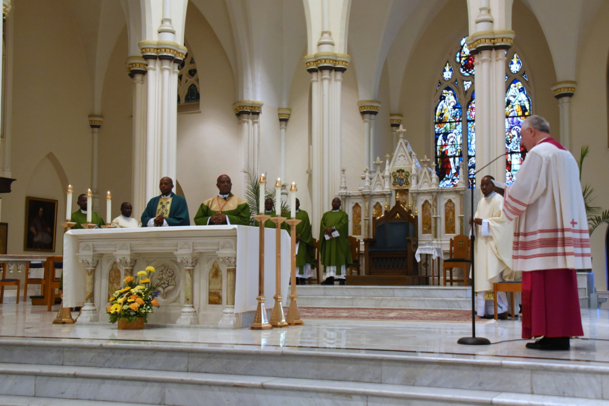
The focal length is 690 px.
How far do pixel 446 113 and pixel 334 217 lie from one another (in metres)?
9.11

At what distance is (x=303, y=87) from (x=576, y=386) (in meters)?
17.0

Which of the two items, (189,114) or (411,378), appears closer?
(411,378)

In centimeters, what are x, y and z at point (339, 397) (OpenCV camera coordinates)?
(23, 129, 456)

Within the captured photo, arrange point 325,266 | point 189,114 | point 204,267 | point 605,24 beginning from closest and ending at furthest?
point 204,267, point 325,266, point 605,24, point 189,114

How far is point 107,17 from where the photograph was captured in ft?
64.5

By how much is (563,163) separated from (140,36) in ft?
37.9

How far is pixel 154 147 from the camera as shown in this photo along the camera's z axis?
13391 millimetres

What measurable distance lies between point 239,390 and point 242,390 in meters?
0.03

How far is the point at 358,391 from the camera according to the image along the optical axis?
177 inches

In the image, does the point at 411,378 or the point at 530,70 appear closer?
the point at 411,378

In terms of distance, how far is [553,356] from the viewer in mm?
4703

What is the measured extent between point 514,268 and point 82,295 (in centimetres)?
497

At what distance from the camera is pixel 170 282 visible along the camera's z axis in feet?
24.7

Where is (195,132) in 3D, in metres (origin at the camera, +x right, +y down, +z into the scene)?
(-3.26, -2.11, 20.53)

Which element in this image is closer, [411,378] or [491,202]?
[411,378]

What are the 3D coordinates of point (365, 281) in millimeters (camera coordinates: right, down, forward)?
(1190, 1532, 13367)

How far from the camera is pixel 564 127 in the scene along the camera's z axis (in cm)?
1780

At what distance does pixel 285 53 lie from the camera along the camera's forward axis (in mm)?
19516

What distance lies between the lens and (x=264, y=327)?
699 cm

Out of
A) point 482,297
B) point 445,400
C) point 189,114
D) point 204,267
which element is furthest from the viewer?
point 189,114

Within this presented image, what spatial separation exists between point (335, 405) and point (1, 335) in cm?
345

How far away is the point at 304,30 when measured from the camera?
19.3 m
